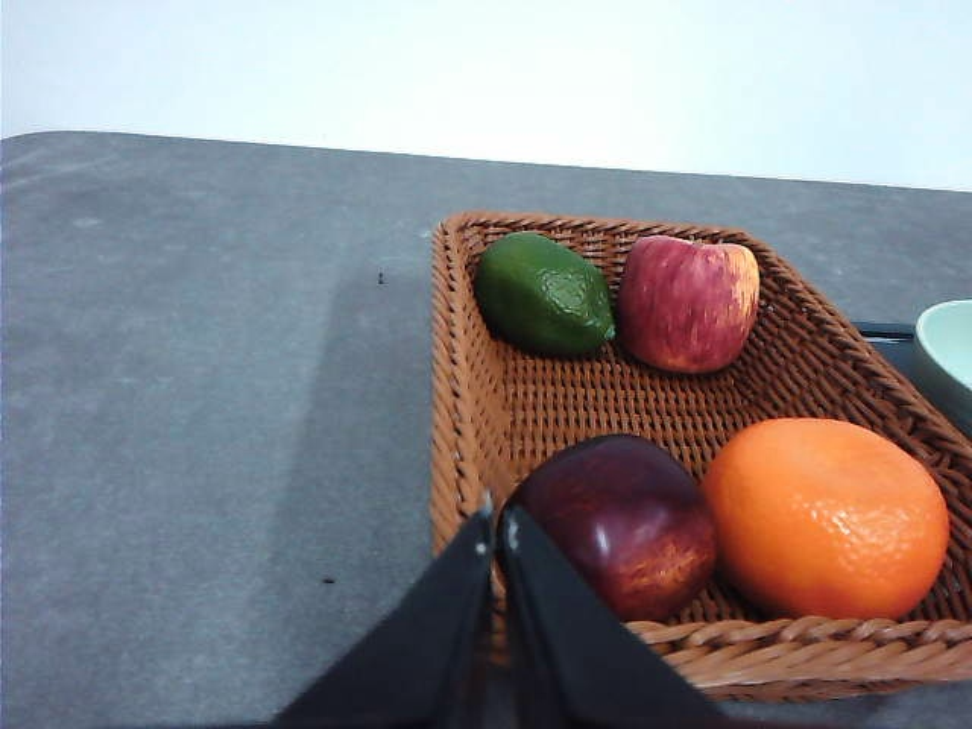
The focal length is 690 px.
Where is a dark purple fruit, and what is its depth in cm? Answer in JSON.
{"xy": [615, 524], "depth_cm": 19.9}
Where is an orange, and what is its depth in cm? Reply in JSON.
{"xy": [825, 517], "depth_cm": 21.2}
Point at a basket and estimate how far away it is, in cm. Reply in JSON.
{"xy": [471, 410], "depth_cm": 24.4}
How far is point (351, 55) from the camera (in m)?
0.645
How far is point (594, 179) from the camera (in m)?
0.698
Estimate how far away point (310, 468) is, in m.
0.304
